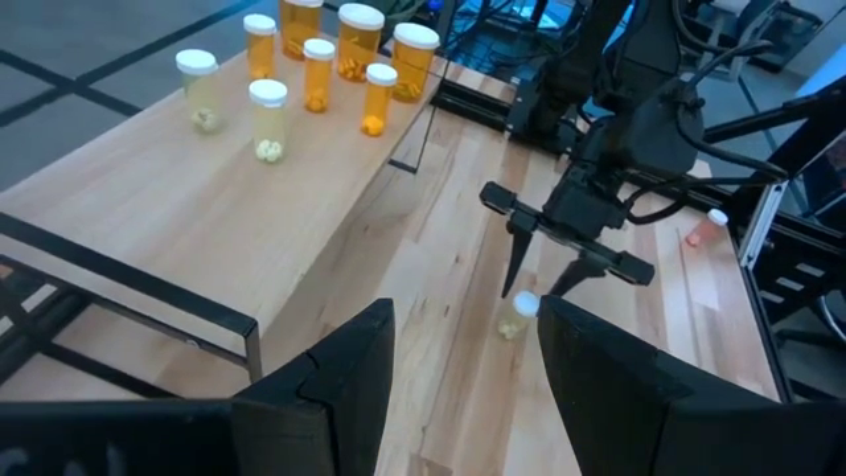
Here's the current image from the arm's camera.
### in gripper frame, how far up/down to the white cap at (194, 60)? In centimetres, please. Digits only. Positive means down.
-7.5

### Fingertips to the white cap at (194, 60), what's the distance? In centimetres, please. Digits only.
31.6

